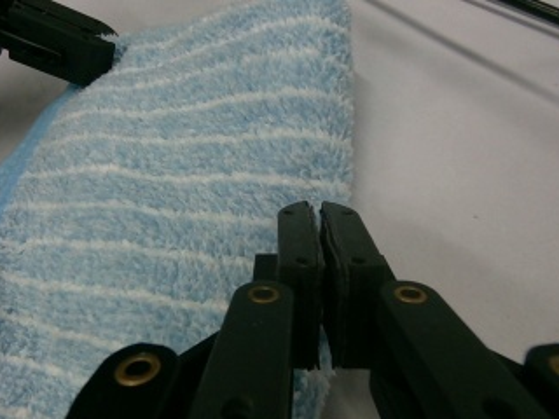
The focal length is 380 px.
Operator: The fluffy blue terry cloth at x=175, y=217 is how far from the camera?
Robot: 12.1 cm
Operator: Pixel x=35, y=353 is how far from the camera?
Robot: 11.2 cm
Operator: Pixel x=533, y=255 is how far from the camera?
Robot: 9.9 cm
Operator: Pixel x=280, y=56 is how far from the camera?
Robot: 13.5 cm
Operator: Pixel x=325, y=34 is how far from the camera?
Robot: 12.9 cm
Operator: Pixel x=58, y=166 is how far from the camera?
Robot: 15.9 cm
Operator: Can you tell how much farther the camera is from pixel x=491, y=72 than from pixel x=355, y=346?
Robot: 5.6 cm
